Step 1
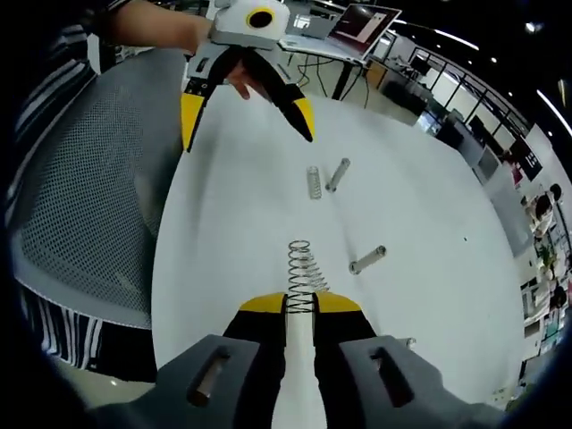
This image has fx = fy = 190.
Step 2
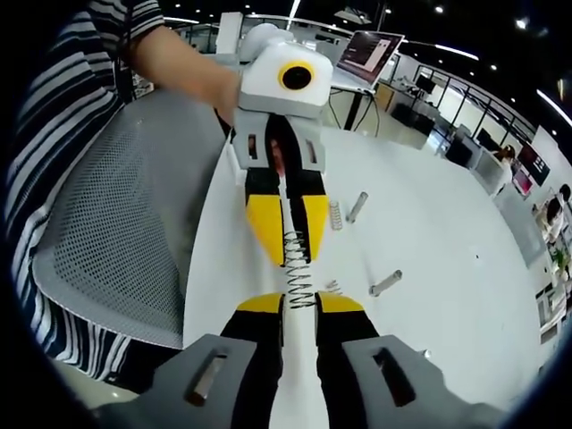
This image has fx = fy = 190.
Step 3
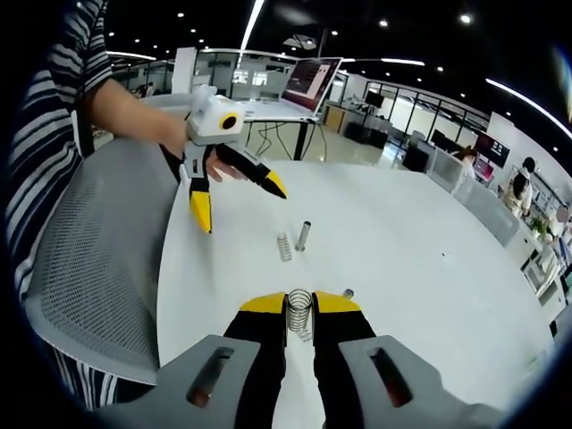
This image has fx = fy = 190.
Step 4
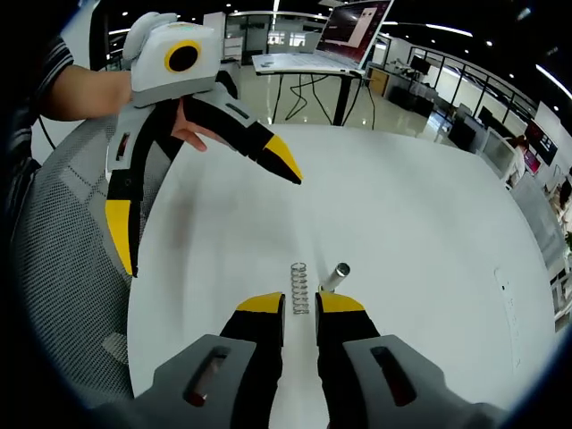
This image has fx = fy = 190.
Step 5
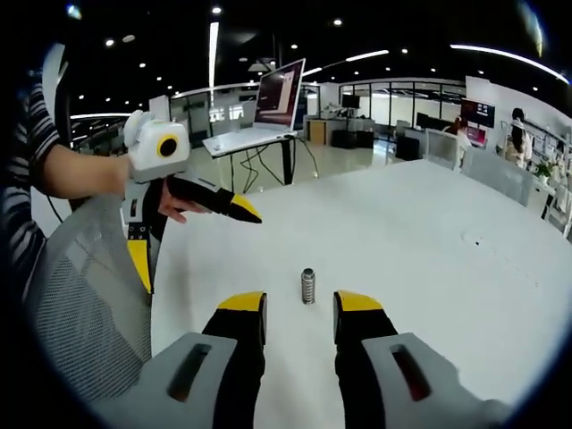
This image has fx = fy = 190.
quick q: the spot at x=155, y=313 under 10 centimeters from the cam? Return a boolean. False
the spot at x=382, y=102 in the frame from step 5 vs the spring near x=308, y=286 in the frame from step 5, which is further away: The spot at x=382, y=102 in the frame from step 5.
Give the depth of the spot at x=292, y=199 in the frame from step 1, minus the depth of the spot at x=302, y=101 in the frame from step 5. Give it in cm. -485.0 centimeters.
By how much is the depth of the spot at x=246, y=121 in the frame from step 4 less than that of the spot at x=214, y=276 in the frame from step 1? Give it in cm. 2.5 centimeters.
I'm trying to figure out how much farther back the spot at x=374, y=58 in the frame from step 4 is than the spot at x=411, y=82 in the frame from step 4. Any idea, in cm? Approximately 54.0 centimeters.
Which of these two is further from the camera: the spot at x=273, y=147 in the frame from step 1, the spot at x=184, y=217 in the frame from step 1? The spot at x=273, y=147 in the frame from step 1.
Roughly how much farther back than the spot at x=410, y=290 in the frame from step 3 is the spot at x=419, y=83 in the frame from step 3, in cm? Approximately 336.7 centimeters.
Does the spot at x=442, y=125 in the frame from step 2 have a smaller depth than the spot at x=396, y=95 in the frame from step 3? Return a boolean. True
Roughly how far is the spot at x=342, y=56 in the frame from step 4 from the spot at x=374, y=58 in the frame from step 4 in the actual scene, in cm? Approximately 542.5 centimeters.
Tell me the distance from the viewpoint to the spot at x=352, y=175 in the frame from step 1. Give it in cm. Approximately 31.1 centimeters.
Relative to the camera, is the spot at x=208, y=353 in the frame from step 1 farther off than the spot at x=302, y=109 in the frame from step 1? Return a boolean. False
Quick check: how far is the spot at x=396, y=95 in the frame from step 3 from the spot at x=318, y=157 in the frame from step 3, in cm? Approximately 399.4 centimeters.
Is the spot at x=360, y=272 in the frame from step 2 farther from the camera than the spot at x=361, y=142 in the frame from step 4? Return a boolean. False
